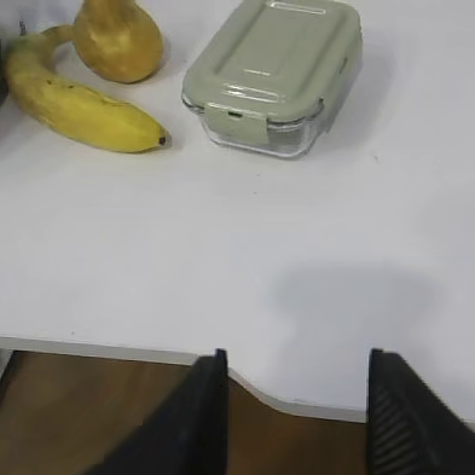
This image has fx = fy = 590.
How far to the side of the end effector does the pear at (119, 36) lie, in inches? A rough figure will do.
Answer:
Left: 5 inches.
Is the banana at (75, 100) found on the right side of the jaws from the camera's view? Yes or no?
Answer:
No.
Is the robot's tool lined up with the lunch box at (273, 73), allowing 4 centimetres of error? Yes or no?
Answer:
Yes.
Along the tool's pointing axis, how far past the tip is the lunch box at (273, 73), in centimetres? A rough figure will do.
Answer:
33 centimetres.
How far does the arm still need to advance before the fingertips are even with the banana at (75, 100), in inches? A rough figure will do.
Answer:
14 inches.
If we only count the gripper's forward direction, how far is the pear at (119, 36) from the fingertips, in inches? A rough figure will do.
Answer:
16 inches.
